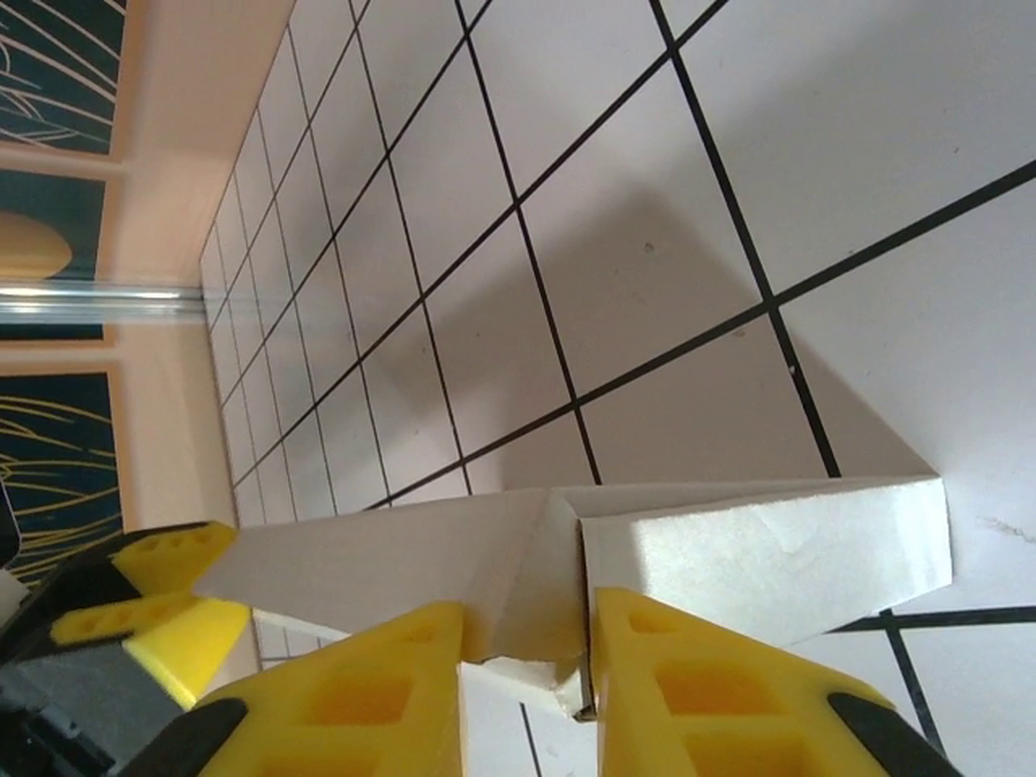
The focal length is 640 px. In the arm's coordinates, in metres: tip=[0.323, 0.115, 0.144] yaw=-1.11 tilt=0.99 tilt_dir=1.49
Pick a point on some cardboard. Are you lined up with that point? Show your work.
Cardboard: pixel (782, 562)
Where the gripper would land if it went straight down: (539, 628)
Offset right in the image ~ 0.003 m
Offset up in the image ~ -0.001 m
Image right, in the arm's axes = (cos(yaw), sin(yaw)) = (cos(-1.11), sin(-1.11)) = (0.445, -0.896)
Image up, in the arm's axes = (-sin(yaw), cos(yaw)) = (0.896, 0.445)
Move = offset right * image right + offset up * image up = 0.003 * (0.445, -0.896) + (-0.001) * (0.896, 0.445) = (0.000, -0.003) m
Goal = tip + move = (0.323, 0.115) + (0.000, -0.003) = (0.323, 0.112) m
Distance to move = sqrt(0.000**2 + (-0.003)**2) = 0.003 m
Lined up (within 0.02 m)? 0.003 < 0.02, so yes
